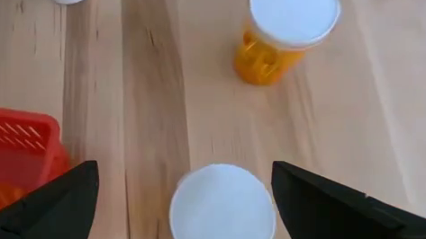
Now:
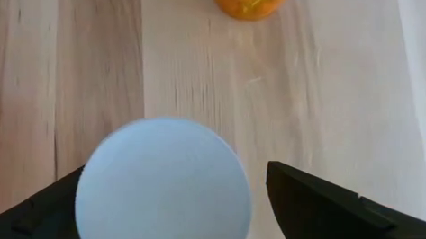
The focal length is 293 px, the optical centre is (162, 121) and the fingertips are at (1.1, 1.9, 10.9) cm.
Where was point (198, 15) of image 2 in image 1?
[225, 85]
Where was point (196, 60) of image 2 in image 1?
[226, 117]
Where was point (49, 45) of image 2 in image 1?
[117, 108]
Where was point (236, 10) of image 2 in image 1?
[253, 80]
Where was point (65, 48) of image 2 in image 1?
[129, 111]
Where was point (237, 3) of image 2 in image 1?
[253, 75]
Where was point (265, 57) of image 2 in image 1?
[276, 112]
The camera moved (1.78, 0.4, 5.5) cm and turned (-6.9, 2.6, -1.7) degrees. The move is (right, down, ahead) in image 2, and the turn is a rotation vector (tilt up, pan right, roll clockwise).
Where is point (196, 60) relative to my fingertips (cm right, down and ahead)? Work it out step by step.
In image 1: (226, 117)
Lens distortion: small
Corrected for the turn = (226, 117) rotated by (6.9, -2.6, 1.7) degrees = (213, 83)
Parallax in y = 83 - 60 = 23 px
Pixels from centre = 83 - 121 = -38 px
Depth = (focal length · move down - pixels from centre · move ahead) / parallax = (293 · 0.4 - (-38) · 5.5) / 23 = (117.2 - (-209)) / 23 = 326.2 / 23 = 14.2 cm
Right of the camera = (x - centre x) · depth / focal length = (196 - 162) · 14.2 / 293 = 1.6 cm
Down from the camera = (y - centre y) · depth / focal length = (60 - 121) · 14.2 / 293 = -3.0 cm
Offset = (right, down, depth) - fingertips = (1.6, -3.0, 14.2) - (1.1, 1.9, 10.9) = (0.5, -4.9, 3.3) cm
Between the fingers? no
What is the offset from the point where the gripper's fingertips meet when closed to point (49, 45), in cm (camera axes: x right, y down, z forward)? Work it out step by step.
In image 1: (117, 108)
Lens distortion: small
Corrected for the turn = (117, 108) rotated by (6.9, -2.6, 1.7) degrees = (104, 70)
Parallax in x = 104 - 49 = 55 px
Pixels from centre = 104 - 162 = -58 px
Depth = (focal length · move right - pixels from centre · move ahead) / parallax = (293 · 1.78 - (-58) · 5.5) / 55 = (521.54 - (-319)) / 55 = 840.54 / 55 = 15.3 cm
Right of the camera = (x - centre x) · depth / focal length = (49 - 162) · 15.3 / 293 = -5.9 cm
Down from the camera = (y - centre y) · depth / focal length = (45 - 121) · 15.3 / 293 = -4.0 cm
Offset = (right, down, depth) - fingertips = (-5.9, -4.0, 15.3) - (1.1, 1.9, 10.9) = (-7.0, -5.9, 4.4) cm
Between the fingers? no
